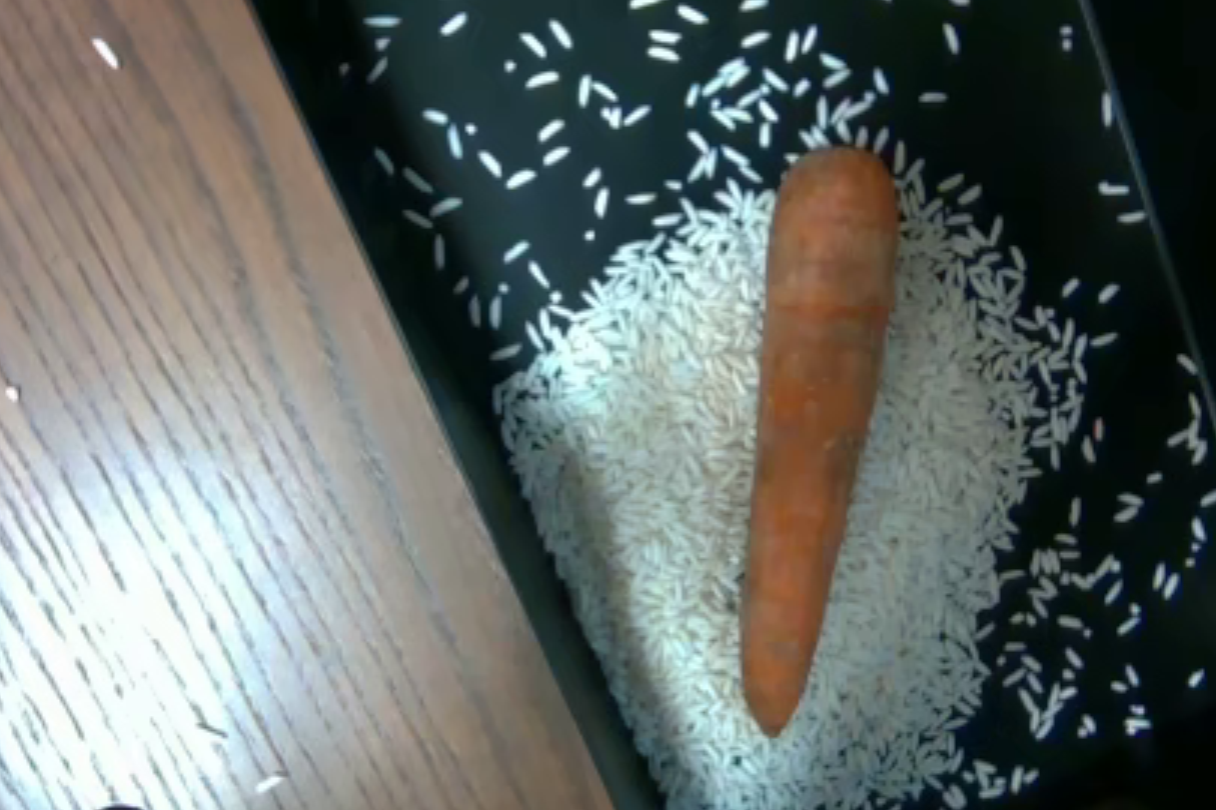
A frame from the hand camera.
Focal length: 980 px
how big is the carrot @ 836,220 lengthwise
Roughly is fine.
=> 12 cm
